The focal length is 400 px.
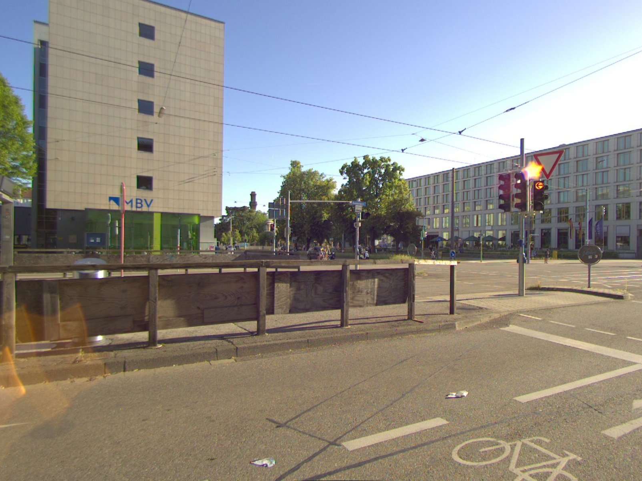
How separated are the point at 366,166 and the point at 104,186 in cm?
4297

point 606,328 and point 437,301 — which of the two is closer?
point 606,328

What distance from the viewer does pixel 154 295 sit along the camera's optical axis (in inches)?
205

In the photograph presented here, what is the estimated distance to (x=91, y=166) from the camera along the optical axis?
1373 inches

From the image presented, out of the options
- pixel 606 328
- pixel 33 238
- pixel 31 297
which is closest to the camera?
pixel 31 297

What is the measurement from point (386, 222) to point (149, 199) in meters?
36.7

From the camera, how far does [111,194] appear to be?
105 feet

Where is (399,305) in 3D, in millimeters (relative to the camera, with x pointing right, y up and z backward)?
(1741, -1391, -8689)

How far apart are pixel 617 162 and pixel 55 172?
87.6m

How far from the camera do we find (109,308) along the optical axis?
4971 millimetres

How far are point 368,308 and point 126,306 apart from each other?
475cm

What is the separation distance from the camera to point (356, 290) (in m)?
6.62

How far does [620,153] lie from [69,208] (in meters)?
87.6

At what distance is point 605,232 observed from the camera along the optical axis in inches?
2917

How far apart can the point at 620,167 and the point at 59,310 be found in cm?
9120

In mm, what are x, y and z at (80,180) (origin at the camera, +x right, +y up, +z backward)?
(-20153, 4876, -34502)

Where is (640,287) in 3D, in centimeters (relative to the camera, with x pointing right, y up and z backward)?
(1117, -157, -1318)

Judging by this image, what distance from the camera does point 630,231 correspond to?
230 ft

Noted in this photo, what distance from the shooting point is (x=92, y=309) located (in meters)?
4.88

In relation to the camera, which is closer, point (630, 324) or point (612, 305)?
point (630, 324)

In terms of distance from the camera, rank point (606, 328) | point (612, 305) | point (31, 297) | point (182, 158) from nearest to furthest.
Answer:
point (31, 297)
point (606, 328)
point (612, 305)
point (182, 158)

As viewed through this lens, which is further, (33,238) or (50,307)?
(33,238)

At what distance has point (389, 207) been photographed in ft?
190
